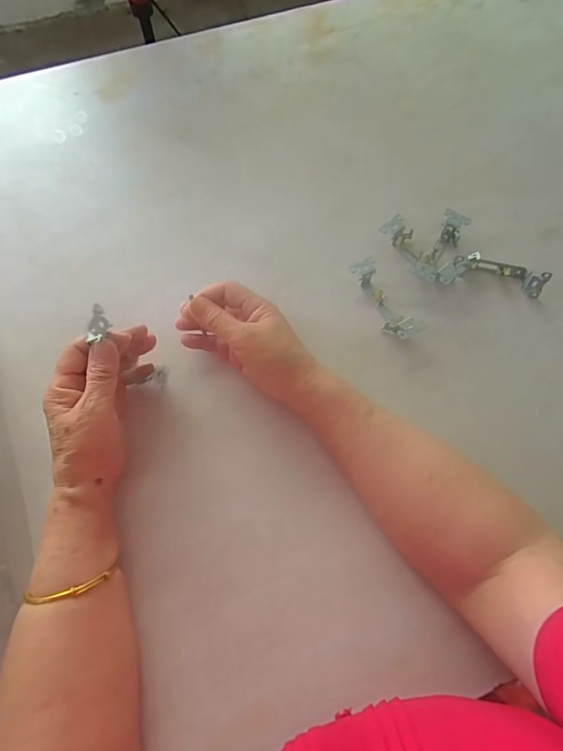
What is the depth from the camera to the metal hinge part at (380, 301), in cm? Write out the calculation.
Opposite edges: (356, 263), (408, 339)
Real span across the view ~ 10.2 cm
Span in pixels = sqrt((408 - 356)**2 + (339 - 263)**2) = 92 px
Focal length ~ 410 px
Distance = focal length * real span / span in pixels = 410 * 10.2 / 92 = 45.5 cm
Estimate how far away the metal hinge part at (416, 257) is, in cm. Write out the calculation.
Opposite edges: (393, 216), (450, 284)
Real span across the view ~ 10.3 cm
Span in pixels = sqrt((450 - 393)**2 + (284 - 216)**2) = 89 px
Distance = focal length * real span / span in pixels = 410 * 10.3 / 89 = 47.4 cm
